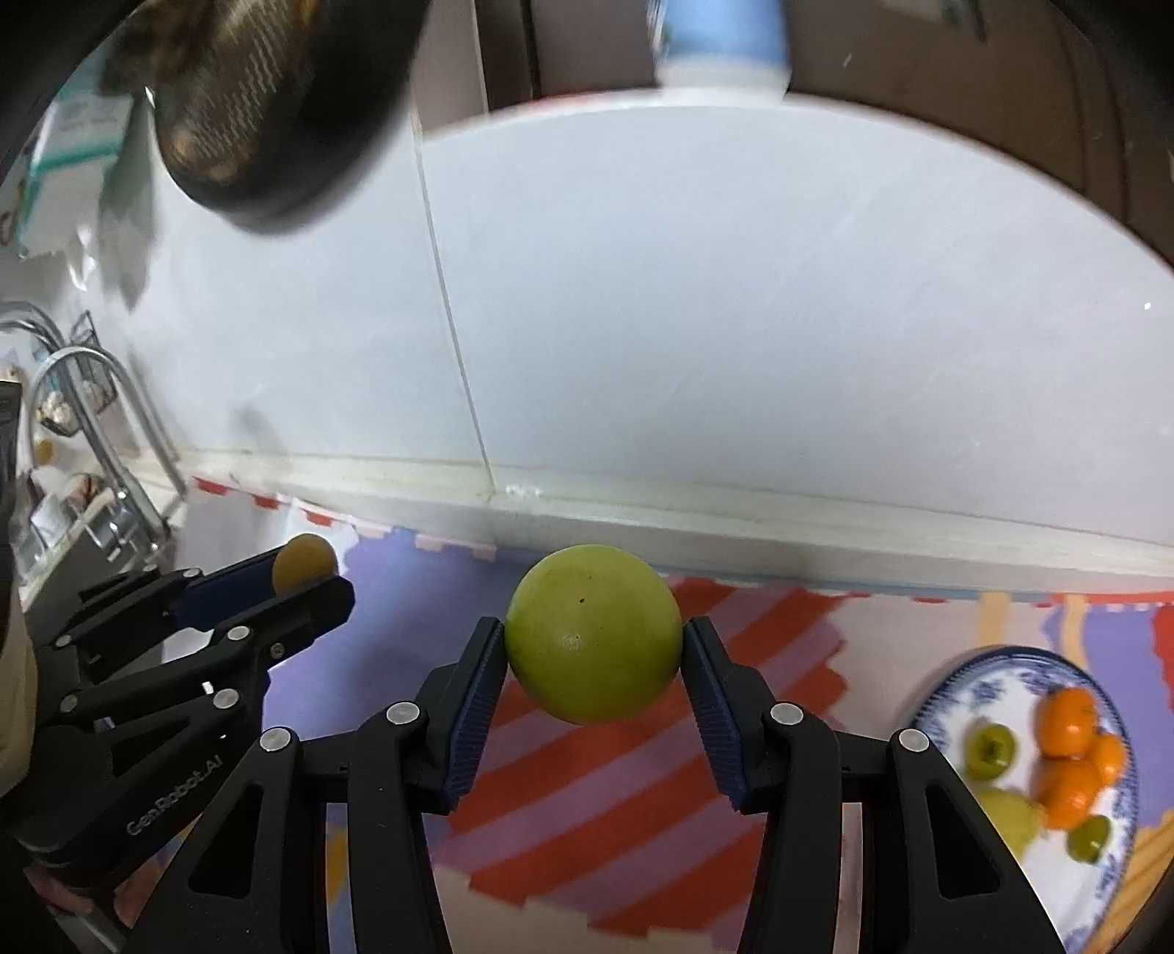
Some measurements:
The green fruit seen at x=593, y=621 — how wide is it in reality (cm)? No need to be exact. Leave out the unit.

4

